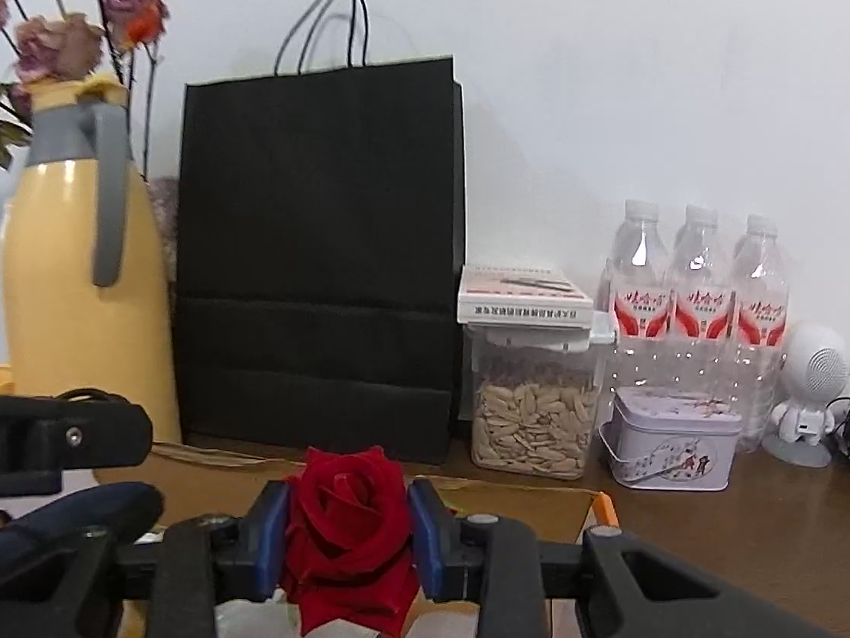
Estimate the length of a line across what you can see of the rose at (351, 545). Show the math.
Physical size ~ 4.1 cm
Edge pixels: (348, 621), (355, 453)
Size in the image = sqrt((355 - 348)**2 + (621 - 453)**2) = 168 px
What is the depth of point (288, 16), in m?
0.523
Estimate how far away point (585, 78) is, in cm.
46.4
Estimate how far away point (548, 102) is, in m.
0.481
